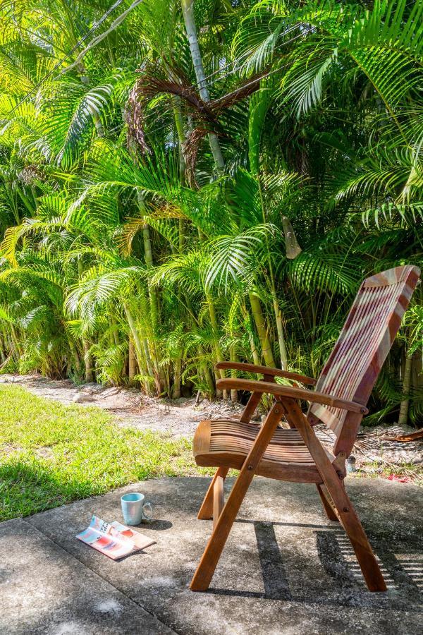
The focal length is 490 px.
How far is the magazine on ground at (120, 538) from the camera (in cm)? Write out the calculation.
Edge pixels: (92, 516), (149, 546)
Actual size ≈ 27.4 cm
Size in the image = √((149 - 92)² + (546 - 516)²) = 64 px
Distance from the camera = focal length × actual size / size in the image = 490 × 27.4 / 64 = 209.8 cm
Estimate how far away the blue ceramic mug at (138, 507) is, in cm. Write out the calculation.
Edge pixels: (134, 492), (134, 526)
Actual size ≈ 15.7 cm
Size in the image = 526 - 492 = 34 px
Distance from the camera = focal length × actual size / size in the image = 490 × 15.7 / 34 = 226.3 cm
